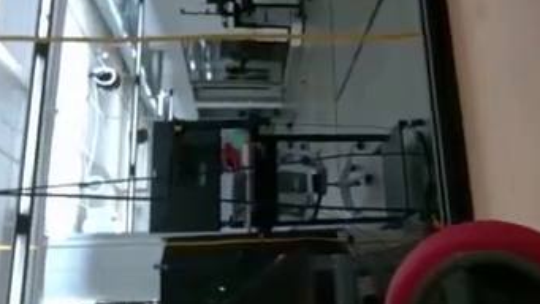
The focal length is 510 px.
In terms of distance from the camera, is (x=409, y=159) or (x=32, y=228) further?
(x=32, y=228)

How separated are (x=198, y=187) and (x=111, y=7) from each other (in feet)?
10.15

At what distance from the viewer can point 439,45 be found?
16.45 inches

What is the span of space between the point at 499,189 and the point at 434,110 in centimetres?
10.1

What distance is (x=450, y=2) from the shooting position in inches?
16.48

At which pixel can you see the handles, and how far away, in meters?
[499, 239], 0.081 meters

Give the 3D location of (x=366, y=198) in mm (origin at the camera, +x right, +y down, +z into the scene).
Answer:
(642, 310, 3341)

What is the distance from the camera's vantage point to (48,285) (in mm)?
3376

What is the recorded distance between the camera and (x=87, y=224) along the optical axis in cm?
382.4

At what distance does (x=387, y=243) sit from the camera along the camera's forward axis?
116.57 inches

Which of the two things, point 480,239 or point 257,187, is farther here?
point 257,187

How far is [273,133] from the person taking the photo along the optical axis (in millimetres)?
2852

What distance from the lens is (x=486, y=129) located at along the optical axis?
0.35 metres

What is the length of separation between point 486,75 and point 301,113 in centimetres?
487.7

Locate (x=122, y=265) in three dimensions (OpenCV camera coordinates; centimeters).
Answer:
(-94.6, 74.0, 342.8)

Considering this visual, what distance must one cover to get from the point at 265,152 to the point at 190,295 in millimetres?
932

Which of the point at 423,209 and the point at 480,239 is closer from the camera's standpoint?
the point at 480,239

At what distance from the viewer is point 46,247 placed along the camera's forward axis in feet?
11.29
